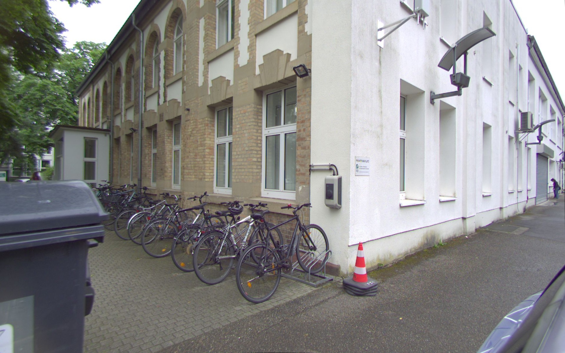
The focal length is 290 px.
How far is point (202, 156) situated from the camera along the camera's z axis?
8.01m

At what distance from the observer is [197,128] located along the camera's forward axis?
8.21 metres

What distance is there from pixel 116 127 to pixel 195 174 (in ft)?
29.1

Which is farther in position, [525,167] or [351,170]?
[525,167]

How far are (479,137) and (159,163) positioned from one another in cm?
1049

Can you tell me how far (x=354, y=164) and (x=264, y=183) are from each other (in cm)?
253

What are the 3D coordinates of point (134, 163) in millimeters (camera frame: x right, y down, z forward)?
(-5971, -394, 12132)

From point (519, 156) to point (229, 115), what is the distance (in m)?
14.4

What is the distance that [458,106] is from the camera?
24.9 ft

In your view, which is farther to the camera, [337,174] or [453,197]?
[453,197]

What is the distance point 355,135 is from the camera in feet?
14.6

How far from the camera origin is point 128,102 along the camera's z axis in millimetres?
13566

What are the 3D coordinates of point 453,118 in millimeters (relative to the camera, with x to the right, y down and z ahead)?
(4553, -1379, 7626)

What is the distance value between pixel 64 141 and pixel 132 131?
495cm

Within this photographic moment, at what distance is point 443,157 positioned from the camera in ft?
25.5

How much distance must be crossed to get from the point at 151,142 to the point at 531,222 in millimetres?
14337

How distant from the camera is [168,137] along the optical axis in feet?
33.1

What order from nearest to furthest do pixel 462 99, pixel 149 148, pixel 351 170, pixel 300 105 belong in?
pixel 351 170
pixel 300 105
pixel 462 99
pixel 149 148

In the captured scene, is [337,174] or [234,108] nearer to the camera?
[337,174]

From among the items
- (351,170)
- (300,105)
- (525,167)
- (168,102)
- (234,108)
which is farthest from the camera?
(525,167)

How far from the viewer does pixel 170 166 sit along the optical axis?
1016 centimetres

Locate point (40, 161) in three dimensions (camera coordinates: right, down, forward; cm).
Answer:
(-4111, -201, 5039)

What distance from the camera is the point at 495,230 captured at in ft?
28.2
